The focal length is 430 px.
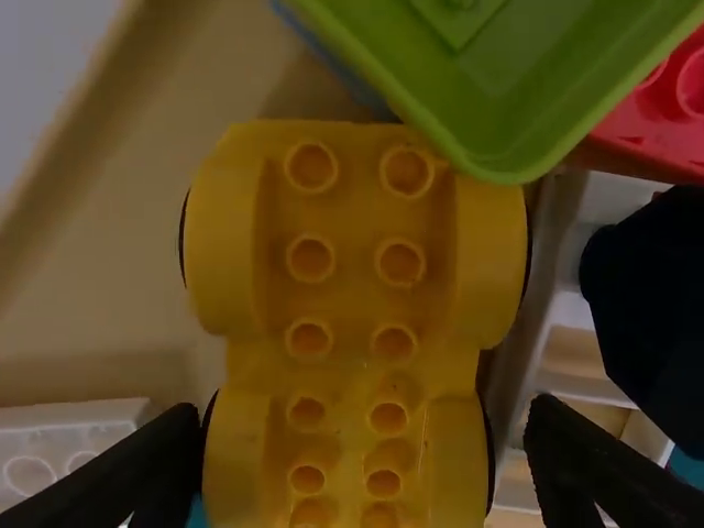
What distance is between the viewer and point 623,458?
0.07 meters

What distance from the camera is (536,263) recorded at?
0.09 metres

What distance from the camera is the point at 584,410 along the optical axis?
104 mm

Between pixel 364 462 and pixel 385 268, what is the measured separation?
0.04 meters

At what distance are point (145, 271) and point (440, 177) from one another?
0.250ft

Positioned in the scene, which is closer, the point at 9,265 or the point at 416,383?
the point at 416,383

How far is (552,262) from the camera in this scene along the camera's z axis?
85 millimetres

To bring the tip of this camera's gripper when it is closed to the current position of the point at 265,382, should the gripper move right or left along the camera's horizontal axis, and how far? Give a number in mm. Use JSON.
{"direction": "left", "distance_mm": 17}

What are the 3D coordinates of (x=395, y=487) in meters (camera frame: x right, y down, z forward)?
(0.006, 0.040, 0.079)

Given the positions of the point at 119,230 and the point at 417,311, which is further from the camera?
the point at 119,230

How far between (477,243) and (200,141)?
0.07 m

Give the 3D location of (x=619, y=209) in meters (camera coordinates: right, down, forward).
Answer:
(0.048, -0.011, 0.079)

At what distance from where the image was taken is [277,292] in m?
0.07

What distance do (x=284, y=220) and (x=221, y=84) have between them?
42mm

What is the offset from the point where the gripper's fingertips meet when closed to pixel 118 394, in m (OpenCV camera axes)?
(-0.065, -0.001, 0.018)

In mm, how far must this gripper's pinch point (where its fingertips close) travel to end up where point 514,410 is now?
34

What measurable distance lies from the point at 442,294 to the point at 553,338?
3.6 cm

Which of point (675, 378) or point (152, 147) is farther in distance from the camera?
point (152, 147)

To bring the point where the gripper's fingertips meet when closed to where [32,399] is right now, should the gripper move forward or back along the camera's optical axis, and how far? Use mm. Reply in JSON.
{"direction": "forward", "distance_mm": 19}

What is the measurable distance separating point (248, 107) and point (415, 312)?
57mm

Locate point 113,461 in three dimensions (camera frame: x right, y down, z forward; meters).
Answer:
(-0.038, 0.030, 0.066)

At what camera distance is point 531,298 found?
3.57 inches

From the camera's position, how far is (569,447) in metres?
0.08

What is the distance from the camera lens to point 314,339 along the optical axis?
7.2cm

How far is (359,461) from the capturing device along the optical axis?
3.13 inches
